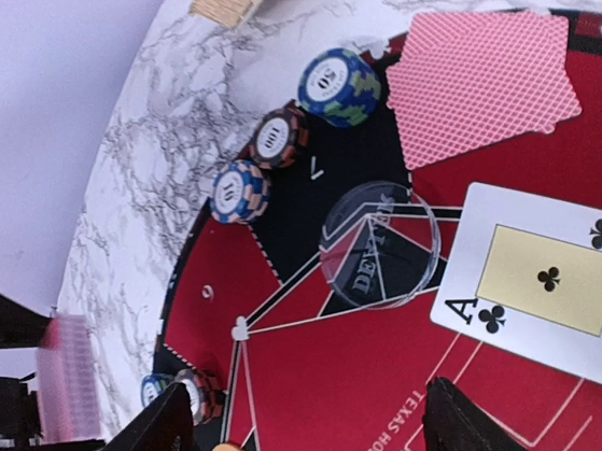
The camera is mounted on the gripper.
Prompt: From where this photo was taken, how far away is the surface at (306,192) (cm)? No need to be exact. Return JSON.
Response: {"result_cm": 21}

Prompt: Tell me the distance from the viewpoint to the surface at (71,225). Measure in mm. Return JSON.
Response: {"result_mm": 564}

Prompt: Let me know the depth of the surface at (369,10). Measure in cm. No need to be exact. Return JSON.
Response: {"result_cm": 21}

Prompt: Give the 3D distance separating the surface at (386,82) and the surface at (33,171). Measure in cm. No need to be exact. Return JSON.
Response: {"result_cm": 56}

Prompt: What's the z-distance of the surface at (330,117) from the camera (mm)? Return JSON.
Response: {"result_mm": 191}

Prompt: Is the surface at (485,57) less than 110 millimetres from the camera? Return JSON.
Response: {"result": false}

